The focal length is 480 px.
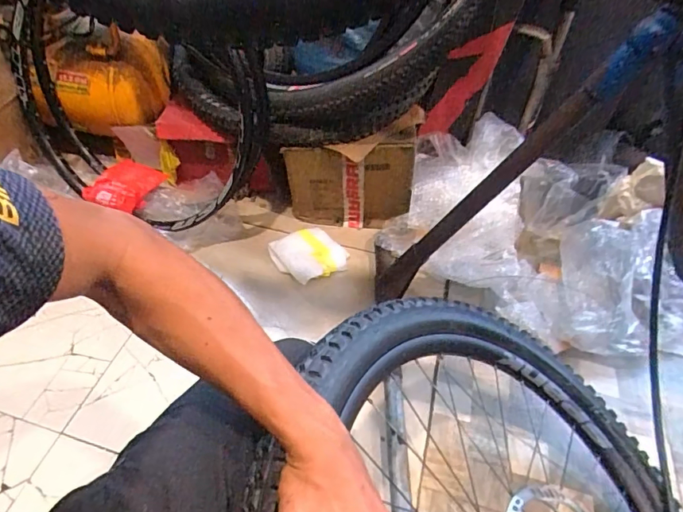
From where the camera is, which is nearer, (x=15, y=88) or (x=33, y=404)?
(x=33, y=404)

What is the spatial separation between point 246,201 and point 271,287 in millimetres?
312

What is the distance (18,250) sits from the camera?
0.887 feet

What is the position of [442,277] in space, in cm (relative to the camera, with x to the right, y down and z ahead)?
(21.9, 4.6, 105.9)

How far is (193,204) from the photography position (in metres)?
1.161

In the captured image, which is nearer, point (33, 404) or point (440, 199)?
point (33, 404)

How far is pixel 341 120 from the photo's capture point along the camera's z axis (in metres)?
0.991

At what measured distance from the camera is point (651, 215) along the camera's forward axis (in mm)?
998

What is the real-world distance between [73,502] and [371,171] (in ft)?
2.812

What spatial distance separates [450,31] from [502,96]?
447 millimetres

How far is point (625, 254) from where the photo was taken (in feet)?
3.248

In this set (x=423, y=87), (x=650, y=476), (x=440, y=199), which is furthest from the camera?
(x=440, y=199)

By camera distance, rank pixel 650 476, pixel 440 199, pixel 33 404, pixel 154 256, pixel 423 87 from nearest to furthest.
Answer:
pixel 154 256
pixel 650 476
pixel 33 404
pixel 423 87
pixel 440 199

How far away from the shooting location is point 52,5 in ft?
3.325

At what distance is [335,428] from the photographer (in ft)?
1.297

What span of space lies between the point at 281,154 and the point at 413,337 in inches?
24.34

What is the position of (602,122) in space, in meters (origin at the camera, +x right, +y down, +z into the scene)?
(0.624, -0.322, 1.187)

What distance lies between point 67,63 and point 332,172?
0.672 meters

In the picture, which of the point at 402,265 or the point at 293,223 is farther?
the point at 293,223

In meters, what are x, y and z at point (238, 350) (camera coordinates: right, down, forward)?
(-0.082, 0.075, 0.374)

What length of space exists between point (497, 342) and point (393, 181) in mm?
517

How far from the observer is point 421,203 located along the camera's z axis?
113.7 cm

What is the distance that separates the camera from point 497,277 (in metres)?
1.026
